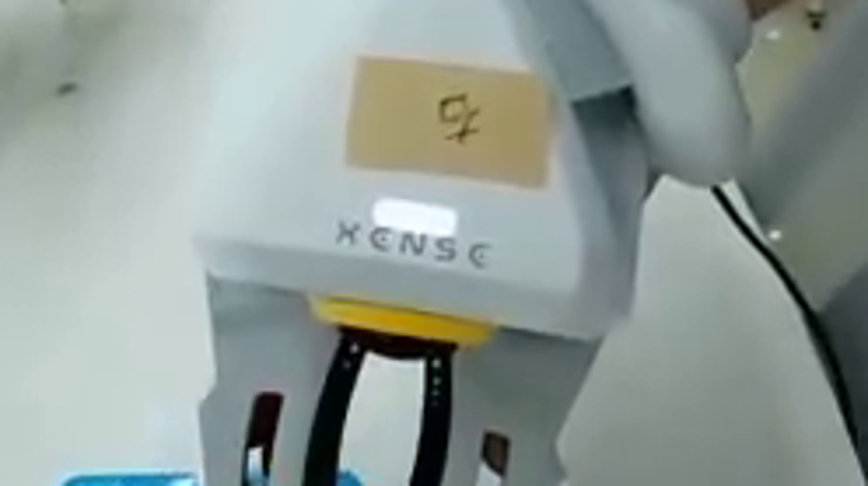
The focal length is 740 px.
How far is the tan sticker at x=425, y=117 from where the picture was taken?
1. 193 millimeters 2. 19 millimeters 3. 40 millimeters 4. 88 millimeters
4
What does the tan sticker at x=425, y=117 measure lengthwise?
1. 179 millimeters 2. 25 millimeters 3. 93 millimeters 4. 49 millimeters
2
